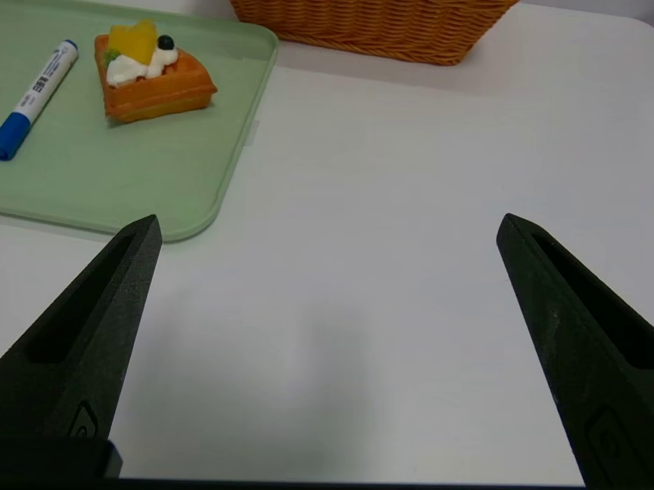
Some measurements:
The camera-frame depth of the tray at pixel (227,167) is 32.4 cm.
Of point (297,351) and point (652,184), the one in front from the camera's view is point (297,351).
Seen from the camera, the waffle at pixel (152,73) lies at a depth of 32.5 cm.
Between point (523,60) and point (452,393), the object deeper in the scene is point (523,60).
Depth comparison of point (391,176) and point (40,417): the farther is point (391,176).
